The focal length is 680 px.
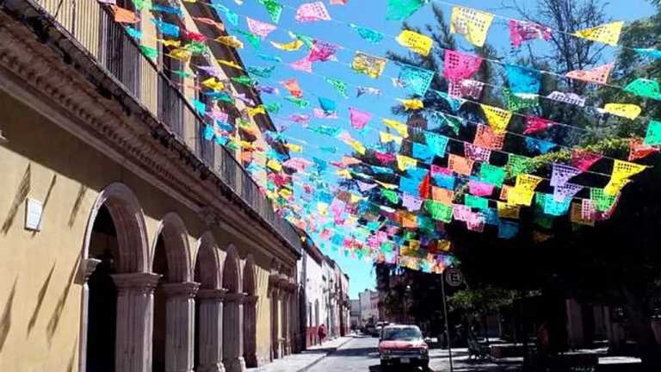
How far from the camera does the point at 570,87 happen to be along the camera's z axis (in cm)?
2377

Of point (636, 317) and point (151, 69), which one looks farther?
point (636, 317)

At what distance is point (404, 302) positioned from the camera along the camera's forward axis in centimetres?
4756

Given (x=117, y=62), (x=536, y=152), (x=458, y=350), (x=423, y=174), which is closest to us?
(x=117, y=62)

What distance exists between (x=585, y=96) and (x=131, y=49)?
15.6 meters

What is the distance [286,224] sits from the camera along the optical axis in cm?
2889

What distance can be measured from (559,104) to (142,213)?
18.1 meters

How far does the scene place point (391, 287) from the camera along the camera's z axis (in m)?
45.8

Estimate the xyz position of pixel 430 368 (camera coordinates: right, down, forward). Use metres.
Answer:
(3.10, 5.66, 21.14)

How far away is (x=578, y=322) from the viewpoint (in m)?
31.8

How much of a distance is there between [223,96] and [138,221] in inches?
110

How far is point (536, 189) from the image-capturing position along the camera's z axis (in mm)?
14922

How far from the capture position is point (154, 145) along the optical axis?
1114 centimetres

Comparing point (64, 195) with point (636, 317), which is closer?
point (64, 195)

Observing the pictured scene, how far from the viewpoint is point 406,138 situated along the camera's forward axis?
1390 cm

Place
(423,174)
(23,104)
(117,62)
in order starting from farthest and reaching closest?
(423,174) > (117,62) > (23,104)

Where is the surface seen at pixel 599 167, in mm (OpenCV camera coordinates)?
(5506, -379, 13984)

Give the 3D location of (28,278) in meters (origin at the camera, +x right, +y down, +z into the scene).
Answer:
(-3.36, 1.03, 7.60)

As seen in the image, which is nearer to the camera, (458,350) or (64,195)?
(64,195)

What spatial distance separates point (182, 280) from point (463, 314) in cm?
2464

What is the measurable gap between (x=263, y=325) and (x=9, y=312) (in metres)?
16.6

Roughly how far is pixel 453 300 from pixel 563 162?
1582cm

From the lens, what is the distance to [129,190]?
10539mm
